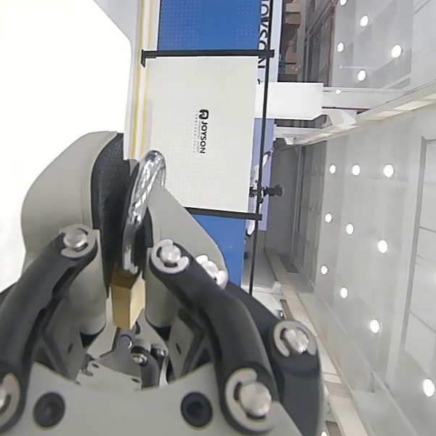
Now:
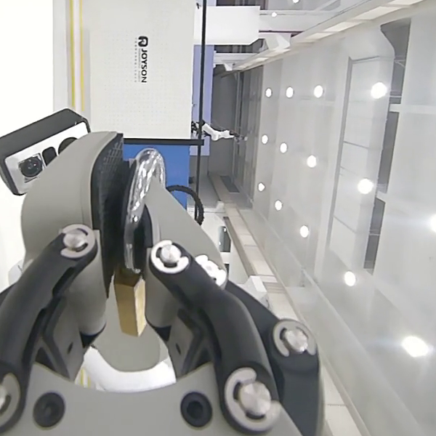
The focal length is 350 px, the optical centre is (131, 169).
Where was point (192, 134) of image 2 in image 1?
[250, 208]
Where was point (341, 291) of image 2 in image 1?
[418, 402]
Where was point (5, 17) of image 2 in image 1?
[89, 99]
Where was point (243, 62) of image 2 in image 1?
[304, 137]
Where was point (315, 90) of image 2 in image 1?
[385, 169]
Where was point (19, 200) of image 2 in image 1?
hidden
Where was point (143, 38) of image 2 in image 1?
[204, 111]
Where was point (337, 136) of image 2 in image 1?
[412, 220]
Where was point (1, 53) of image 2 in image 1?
[83, 129]
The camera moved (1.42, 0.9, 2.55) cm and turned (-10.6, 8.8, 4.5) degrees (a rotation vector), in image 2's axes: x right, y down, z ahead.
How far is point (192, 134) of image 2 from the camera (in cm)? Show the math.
Match in image 1: (250, 208)
Lens distortion: small
With the camera's turn undone = (250, 208) rotated by (10.6, -8.8, -4.5) degrees = (192, 136)
Parallax in y = 136 − 134 = 2 px, too small to triangulate
Depth by eye ≈ 315.3 cm
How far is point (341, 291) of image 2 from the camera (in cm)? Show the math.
Match in image 1: (418, 402)
Lens distortion: too large to triangulate
Depth by eye ≈ 501.0 cm
